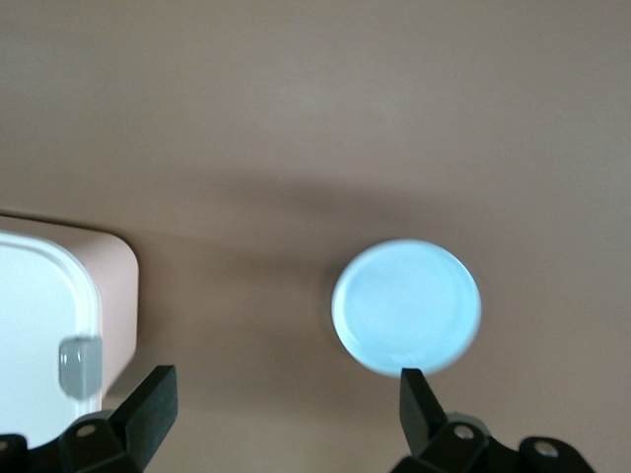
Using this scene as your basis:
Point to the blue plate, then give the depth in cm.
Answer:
(406, 307), 50.2 cm

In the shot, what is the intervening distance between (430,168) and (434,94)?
86 millimetres

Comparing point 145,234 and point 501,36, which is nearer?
point 501,36

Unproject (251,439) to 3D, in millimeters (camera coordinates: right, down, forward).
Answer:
(-98, 301, 564)

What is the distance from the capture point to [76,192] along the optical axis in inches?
19.21

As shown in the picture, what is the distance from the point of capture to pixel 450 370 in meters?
0.52

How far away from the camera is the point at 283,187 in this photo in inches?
18.68

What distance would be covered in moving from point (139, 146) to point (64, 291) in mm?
201

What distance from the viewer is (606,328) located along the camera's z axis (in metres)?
0.50

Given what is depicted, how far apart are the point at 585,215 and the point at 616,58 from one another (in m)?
0.18

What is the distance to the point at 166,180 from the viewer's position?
479 mm

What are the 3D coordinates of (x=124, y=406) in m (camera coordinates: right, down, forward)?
(-0.060, 0.052, 0.117)

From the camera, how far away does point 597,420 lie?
53.0 centimetres

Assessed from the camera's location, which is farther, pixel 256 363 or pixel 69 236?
pixel 256 363

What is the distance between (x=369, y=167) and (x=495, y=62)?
18.3 cm

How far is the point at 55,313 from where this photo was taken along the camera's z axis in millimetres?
360

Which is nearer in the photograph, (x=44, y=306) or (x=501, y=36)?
(x=44, y=306)

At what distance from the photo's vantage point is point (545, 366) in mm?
514
